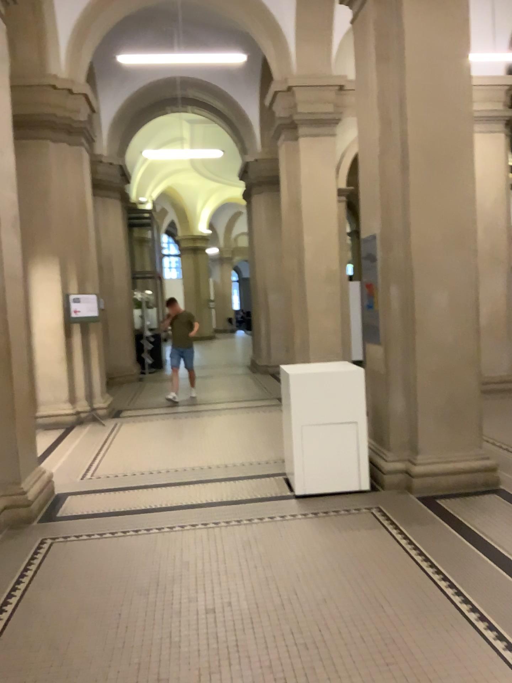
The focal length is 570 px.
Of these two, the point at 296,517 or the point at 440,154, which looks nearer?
the point at 296,517

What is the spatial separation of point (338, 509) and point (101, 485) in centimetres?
192

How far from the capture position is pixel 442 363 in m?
4.53

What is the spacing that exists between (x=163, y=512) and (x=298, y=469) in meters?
1.10

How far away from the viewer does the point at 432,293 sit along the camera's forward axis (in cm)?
449

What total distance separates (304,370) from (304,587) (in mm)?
1794

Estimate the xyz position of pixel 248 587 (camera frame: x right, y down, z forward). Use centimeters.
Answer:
(-5, 135, 314)

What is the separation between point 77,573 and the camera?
3.39 meters

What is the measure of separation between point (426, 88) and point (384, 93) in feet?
1.10

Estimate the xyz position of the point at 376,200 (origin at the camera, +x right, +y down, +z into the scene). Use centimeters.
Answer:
(101, -118, 484)

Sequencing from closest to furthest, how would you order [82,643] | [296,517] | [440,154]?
[82,643]
[296,517]
[440,154]

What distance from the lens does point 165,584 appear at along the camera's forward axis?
3.21 m

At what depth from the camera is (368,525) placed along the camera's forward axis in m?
3.90

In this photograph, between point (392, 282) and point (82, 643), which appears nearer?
point (82, 643)

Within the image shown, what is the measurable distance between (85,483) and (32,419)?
26.7 inches

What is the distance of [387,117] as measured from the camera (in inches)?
180

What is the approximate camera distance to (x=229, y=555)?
355 centimetres

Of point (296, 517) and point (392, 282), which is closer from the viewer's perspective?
point (296, 517)

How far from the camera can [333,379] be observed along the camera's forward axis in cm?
450

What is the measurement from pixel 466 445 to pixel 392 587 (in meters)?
1.93

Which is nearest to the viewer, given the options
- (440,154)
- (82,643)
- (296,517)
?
(82,643)

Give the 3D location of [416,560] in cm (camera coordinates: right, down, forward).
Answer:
(93, 129, 334)

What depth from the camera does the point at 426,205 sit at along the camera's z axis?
4.46m
